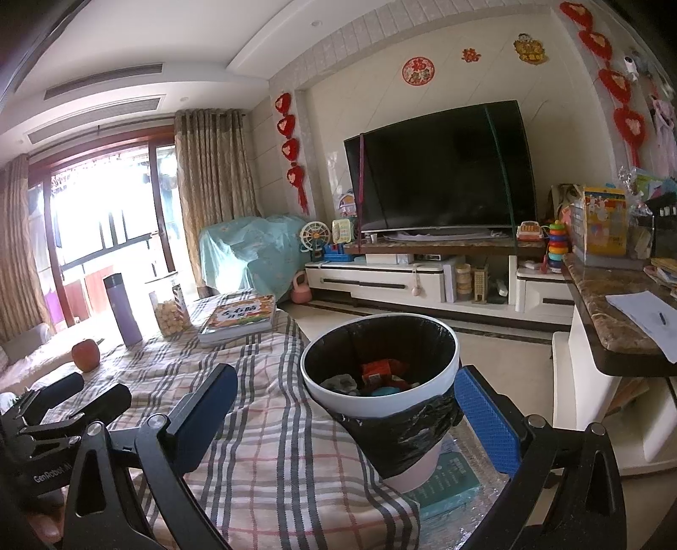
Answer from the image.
What's the distance to the point at (274,192) from the camera position, in cm? Just the number. 267
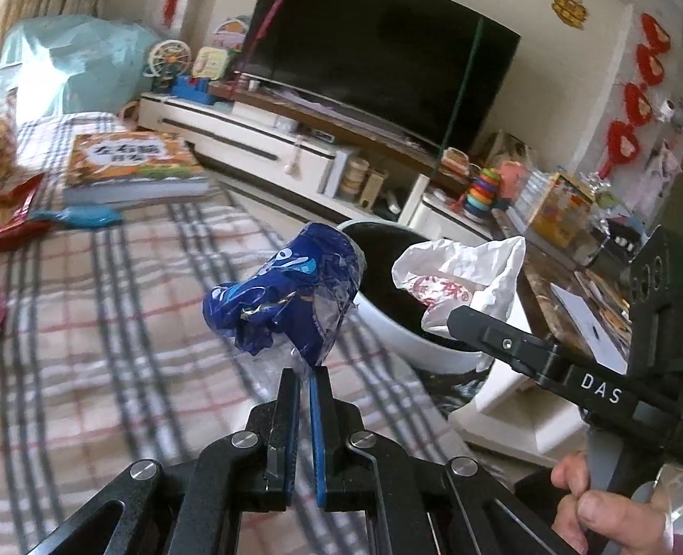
What's the distance to the point at (317,80) from the camera position, in cm? Just the number. 135
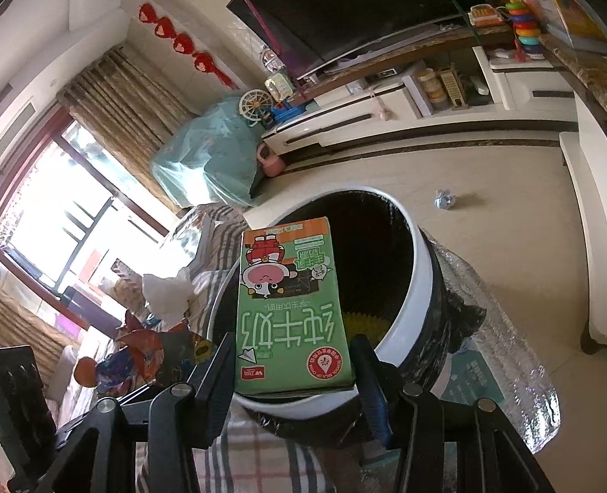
What's the distance to the point at (356,226) from the camera position, in cm? Just the number. 25
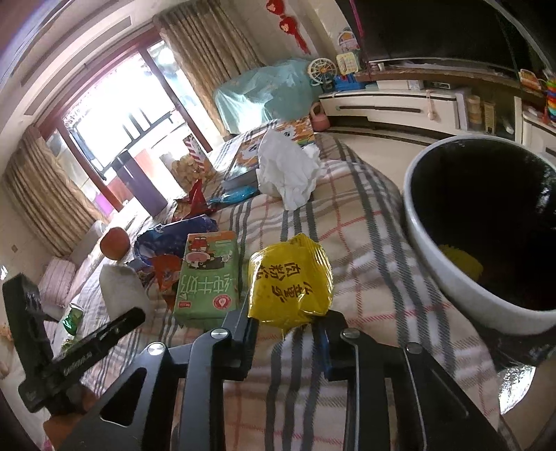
What's the distance to the point at (247,83) from the camera position, in cm? Just the number. 170
